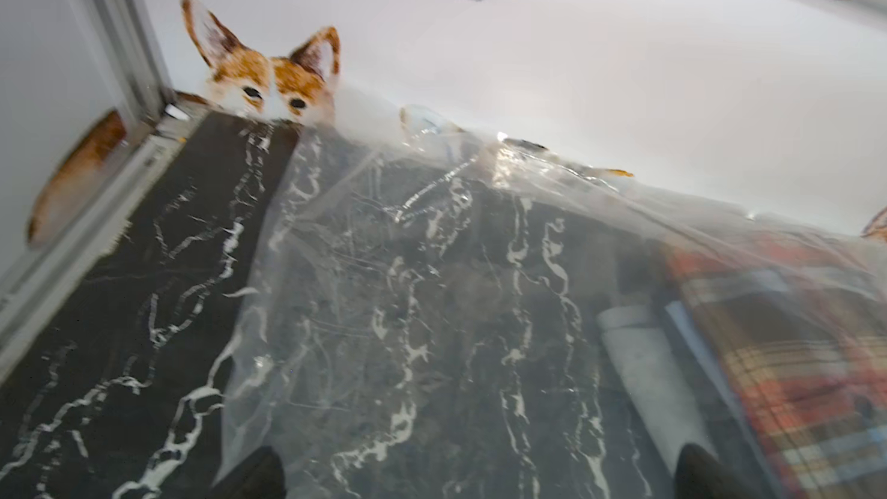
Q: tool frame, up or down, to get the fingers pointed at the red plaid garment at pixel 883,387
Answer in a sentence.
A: In gripper coordinates, pointing straight at the red plaid garment at pixel 883,387 requires the gripper to move down.
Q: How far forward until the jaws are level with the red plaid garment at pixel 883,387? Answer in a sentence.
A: Moving straight along its axis, the tool tip reaches the level of the red plaid garment at pixel 883,387 after 149 millimeters.
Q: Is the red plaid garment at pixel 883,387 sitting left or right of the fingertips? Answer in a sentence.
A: Aligning the TCP with the red plaid garment at pixel 883,387 requires a shift to the right.
